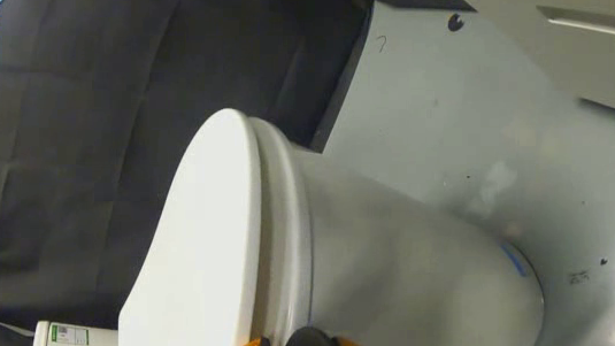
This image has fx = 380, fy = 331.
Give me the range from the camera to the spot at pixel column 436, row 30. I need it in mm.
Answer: Roughly 745 mm.
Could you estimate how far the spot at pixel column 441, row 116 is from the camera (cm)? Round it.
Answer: Roughly 68 cm.
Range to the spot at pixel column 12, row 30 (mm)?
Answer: Roughly 740 mm.
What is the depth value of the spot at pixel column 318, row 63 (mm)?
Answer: Roughly 1069 mm.
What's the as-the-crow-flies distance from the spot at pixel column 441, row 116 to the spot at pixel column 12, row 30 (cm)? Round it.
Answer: Roughly 114 cm.
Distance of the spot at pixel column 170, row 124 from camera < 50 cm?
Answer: Nope.
